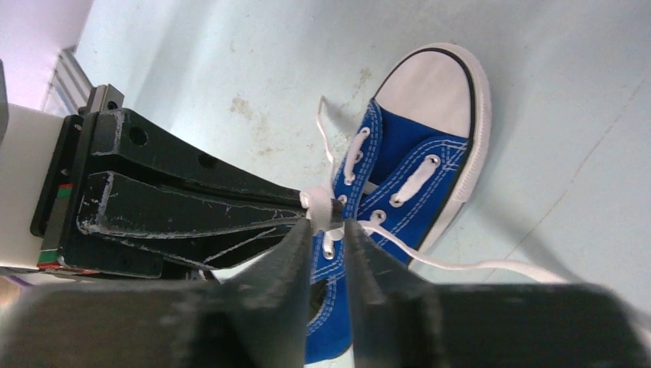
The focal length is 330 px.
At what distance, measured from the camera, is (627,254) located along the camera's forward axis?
18.7cm

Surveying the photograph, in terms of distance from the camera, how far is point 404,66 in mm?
220

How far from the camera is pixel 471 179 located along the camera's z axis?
21.4 centimetres

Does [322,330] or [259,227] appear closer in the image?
[259,227]

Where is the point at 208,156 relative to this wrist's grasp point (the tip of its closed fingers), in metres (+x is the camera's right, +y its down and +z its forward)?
(-0.056, -0.031, 0.006)

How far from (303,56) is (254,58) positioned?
6.4 cm

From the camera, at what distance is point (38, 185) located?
12.4cm

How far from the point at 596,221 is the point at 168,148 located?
237mm

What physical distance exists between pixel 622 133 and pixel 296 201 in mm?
192

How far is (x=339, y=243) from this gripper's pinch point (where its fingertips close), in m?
0.067

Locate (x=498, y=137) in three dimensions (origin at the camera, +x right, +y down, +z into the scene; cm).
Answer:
(11.5, -3.2, 22.3)

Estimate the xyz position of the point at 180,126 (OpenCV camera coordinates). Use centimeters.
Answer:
(-18.3, -7.1, 40.5)

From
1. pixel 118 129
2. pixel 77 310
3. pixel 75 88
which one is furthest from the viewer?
pixel 75 88

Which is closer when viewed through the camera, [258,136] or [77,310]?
[77,310]

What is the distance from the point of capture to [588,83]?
19.8cm

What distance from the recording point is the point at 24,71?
580 millimetres

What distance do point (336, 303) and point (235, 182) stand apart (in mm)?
117

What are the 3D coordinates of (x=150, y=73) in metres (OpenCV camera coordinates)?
(-0.239, -0.150, 0.441)

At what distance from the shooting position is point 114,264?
127 mm

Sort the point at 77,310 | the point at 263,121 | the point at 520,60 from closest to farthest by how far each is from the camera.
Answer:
the point at 77,310, the point at 520,60, the point at 263,121

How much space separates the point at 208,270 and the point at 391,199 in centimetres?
11.5

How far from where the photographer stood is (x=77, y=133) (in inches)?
5.20

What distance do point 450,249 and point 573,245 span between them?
7.3 cm

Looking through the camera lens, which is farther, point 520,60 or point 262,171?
point 262,171

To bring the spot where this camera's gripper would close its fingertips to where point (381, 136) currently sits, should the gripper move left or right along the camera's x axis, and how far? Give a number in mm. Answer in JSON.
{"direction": "right", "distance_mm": 36}

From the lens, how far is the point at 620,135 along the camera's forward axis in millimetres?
190

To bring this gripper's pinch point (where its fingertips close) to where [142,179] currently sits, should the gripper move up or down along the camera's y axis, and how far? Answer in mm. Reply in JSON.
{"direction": "up", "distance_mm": 20}
